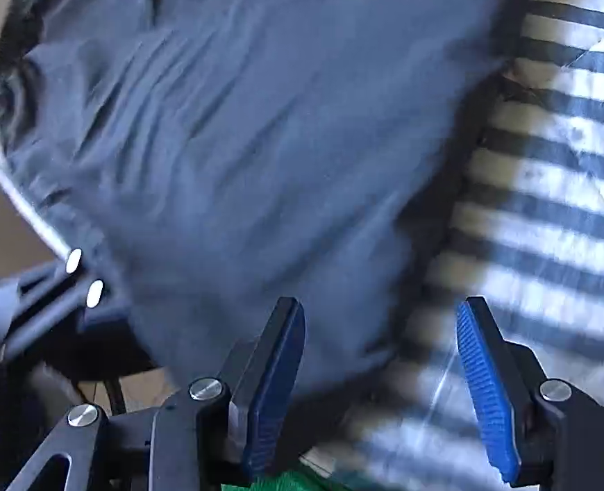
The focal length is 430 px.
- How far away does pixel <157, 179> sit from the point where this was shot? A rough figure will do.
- 0.23 meters
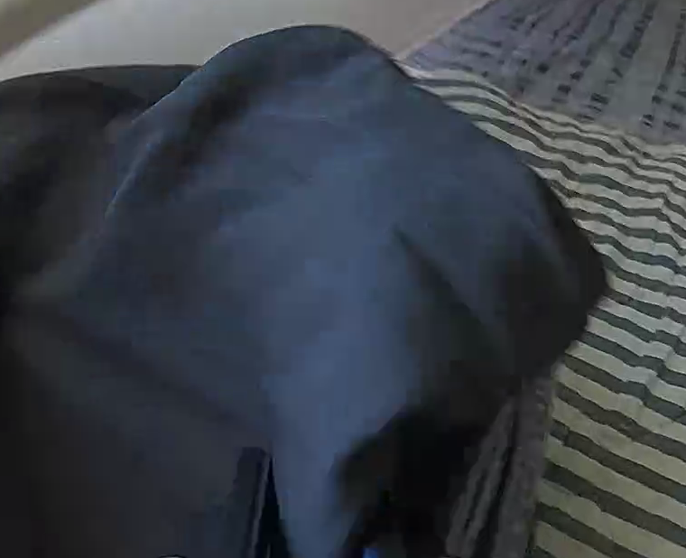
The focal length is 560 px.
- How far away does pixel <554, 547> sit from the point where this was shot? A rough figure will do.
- 0.23 meters
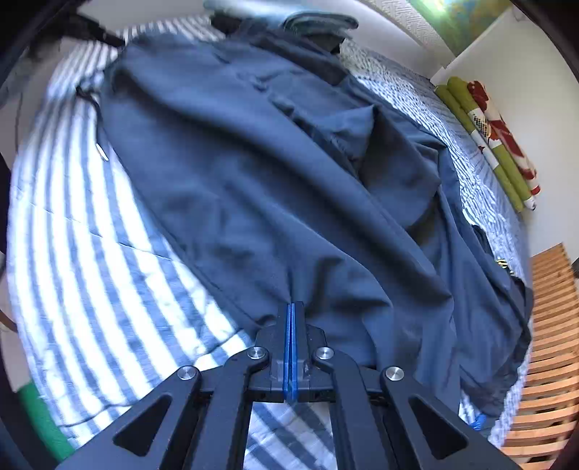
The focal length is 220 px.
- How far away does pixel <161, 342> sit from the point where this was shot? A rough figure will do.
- 0.12 meters
